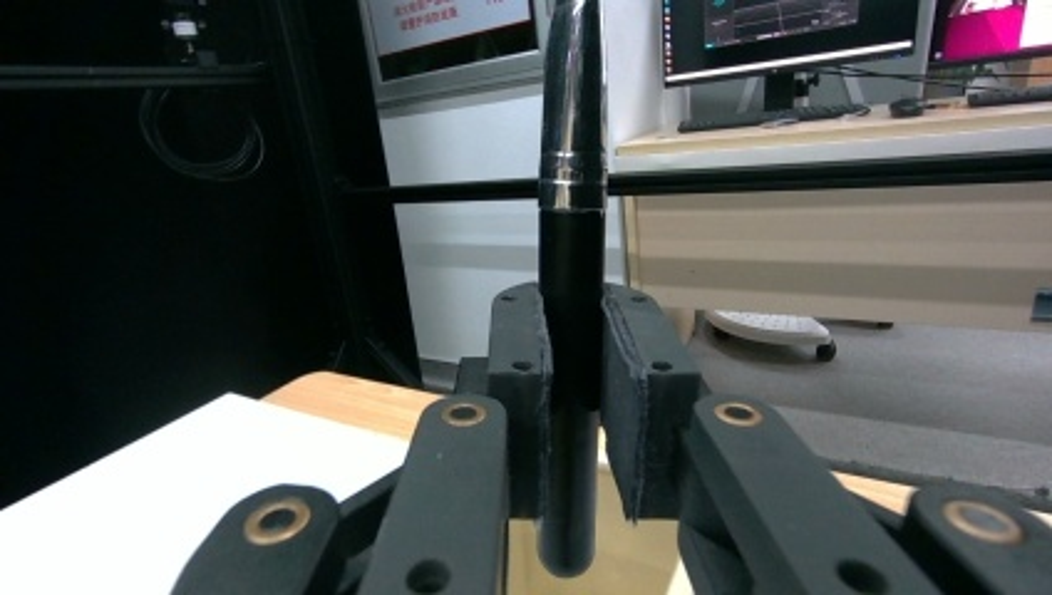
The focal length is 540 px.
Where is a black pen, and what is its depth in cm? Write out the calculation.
Location: (571, 311)
Edge pixels: (539, 287), (601, 287)
Size in the image = 601 - 539 = 62 px
Physical size: about 1.1 cm
Depth = focal length * physical size / size in the image = 540 * 1.1 / 62 = 9.6 cm
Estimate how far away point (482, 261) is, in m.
1.583
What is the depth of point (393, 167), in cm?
156.3
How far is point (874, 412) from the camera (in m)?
1.417
